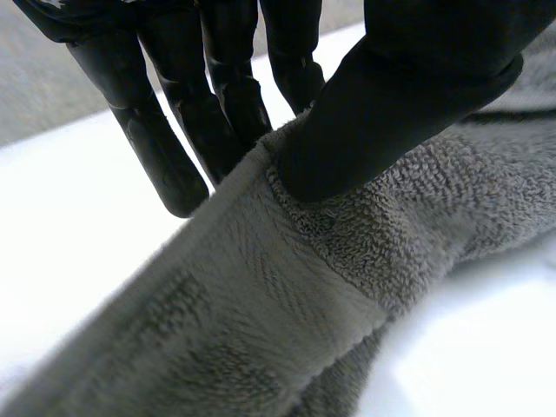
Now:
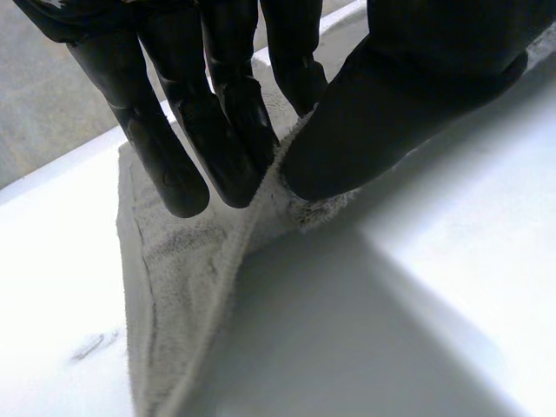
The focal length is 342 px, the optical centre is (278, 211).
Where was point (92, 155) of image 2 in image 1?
[34, 154]
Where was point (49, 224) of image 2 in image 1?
out of view
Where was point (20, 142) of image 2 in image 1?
out of view
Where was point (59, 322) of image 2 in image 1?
out of view
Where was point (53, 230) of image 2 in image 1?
out of view
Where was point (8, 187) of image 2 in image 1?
out of view
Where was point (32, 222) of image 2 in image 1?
out of view
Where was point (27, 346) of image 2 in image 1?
out of view
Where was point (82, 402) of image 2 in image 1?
out of view
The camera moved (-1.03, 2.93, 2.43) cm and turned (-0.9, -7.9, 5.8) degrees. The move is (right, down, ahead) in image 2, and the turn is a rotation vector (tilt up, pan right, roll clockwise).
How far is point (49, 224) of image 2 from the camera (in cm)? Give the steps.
In image 1: out of view, so can't triangulate
Estimated depth ≈ 34.6 cm
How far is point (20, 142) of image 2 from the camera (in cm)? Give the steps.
In image 1: out of view, so can't triangulate
Estimated depth ≈ 60.6 cm
